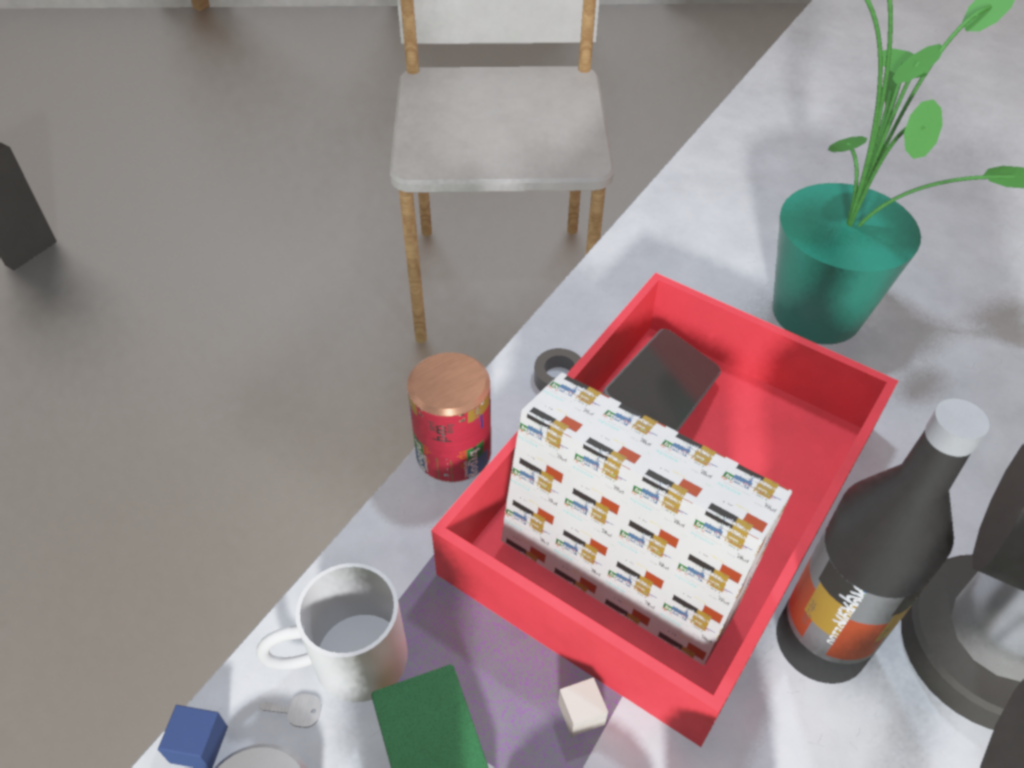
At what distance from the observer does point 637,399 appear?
2.685 feet

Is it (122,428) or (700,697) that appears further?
(122,428)

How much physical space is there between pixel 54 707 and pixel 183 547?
0.341 m

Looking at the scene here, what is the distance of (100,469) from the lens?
182.4 centimetres

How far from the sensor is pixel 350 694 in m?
0.698

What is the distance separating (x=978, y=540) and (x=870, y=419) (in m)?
0.171

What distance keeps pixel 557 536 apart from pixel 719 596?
0.470 ft

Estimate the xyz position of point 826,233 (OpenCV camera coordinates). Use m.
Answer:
(0.317, -0.152, 0.895)

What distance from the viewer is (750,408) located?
905 millimetres

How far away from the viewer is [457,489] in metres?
0.843

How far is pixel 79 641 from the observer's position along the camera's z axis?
5.195 ft

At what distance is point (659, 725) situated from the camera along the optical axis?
2.297ft

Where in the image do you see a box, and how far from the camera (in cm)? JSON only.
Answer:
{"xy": [637, 514], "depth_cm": 67.2}

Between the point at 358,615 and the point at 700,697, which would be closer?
the point at 700,697

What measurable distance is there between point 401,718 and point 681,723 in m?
0.214

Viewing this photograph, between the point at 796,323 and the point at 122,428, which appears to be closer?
the point at 796,323

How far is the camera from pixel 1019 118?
49.37 inches

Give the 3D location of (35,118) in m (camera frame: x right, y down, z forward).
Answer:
(-1.417, -0.790, 2.641)

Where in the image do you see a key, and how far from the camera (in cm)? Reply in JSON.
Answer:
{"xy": [298, 710], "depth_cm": 70.3}
